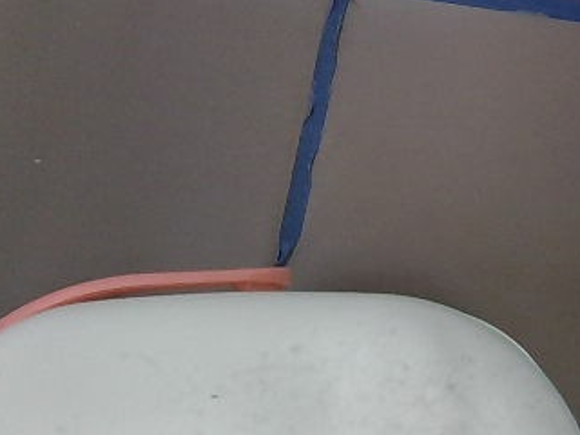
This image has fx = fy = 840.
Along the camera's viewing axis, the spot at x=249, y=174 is 40 centimeters out.
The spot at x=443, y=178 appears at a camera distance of 38 centimeters.
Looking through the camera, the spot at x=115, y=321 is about 21 centimeters away.
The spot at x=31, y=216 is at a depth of 43 centimeters.
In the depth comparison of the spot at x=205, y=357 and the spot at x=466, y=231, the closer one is the spot at x=205, y=357.
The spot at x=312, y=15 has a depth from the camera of 40 centimeters.
